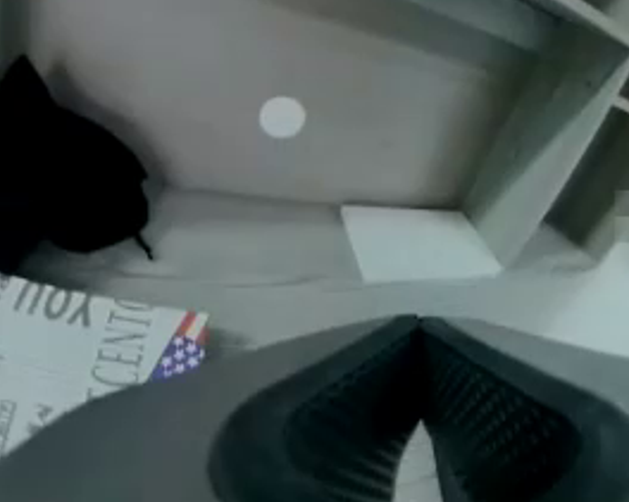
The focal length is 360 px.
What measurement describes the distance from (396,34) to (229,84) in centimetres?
18.3

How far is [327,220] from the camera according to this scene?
1.482 ft

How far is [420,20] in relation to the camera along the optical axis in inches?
12.05

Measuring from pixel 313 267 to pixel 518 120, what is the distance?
12.66 inches

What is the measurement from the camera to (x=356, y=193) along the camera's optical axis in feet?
1.546

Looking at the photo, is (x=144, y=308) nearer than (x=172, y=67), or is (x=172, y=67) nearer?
(x=144, y=308)

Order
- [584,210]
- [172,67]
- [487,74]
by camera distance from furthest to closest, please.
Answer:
1. [584,210]
2. [487,74]
3. [172,67]

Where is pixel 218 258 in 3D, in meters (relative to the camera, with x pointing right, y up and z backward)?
(-0.095, -0.009, -0.373)

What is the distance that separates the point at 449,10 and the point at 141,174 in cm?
36.3

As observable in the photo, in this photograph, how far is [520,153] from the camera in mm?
397

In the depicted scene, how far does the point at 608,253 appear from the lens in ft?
1.630

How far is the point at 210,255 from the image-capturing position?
37.3 cm

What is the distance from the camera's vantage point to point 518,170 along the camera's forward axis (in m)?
0.402

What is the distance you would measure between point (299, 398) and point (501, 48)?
0.432m

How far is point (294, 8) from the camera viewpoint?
0.291 m

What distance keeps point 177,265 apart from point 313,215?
0.561 feet

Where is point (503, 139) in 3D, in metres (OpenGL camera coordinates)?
(0.255, 0.144, -0.423)

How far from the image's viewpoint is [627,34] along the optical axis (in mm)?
209

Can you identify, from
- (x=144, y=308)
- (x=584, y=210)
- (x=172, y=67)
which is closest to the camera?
(x=144, y=308)

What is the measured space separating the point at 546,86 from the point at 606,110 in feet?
0.304

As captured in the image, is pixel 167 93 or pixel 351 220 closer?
pixel 167 93

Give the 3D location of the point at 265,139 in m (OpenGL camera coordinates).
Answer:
(-0.058, 0.122, -0.397)

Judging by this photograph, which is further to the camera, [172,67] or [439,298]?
[439,298]
